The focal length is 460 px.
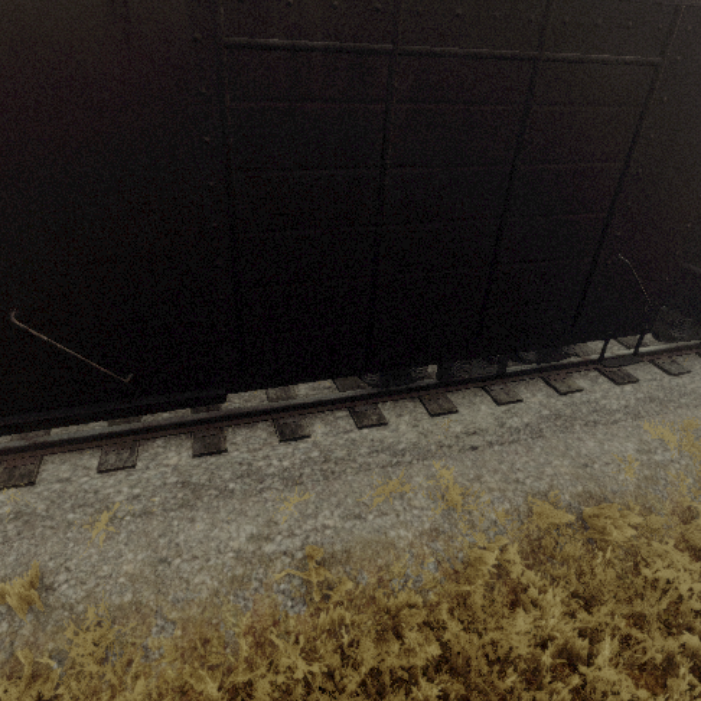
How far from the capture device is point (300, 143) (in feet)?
11.9

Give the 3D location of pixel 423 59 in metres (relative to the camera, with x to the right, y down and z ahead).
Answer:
(0.58, -2.33, 3.61)

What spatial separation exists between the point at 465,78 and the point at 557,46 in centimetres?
88

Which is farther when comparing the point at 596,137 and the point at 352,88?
the point at 596,137

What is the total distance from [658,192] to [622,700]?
4.90 m

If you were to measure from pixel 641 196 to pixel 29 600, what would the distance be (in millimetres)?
7187

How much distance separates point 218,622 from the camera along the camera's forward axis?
14.1 ft

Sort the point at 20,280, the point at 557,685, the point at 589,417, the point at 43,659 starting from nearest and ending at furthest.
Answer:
the point at 20,280 < the point at 43,659 < the point at 557,685 < the point at 589,417

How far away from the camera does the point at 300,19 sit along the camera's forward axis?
126 inches

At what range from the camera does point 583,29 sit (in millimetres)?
3901

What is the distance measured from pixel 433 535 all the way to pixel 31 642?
381 cm

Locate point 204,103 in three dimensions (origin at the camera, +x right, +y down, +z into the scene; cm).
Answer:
(-109, -183, 326)

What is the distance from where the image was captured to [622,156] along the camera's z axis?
4706 millimetres

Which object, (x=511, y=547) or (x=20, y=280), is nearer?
(x=20, y=280)

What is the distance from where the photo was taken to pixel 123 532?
4721 millimetres

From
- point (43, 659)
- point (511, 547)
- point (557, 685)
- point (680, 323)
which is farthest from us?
point (680, 323)

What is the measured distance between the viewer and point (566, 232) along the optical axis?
16.4 feet

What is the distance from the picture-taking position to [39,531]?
463 cm

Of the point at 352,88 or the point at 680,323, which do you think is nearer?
the point at 352,88

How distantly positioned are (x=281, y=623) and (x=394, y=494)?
5.78 feet

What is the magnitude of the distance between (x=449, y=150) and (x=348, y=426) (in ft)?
11.6

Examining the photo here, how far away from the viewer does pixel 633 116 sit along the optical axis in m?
4.50

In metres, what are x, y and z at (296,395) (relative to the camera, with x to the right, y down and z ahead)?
(-0.77, 0.62, 6.47)
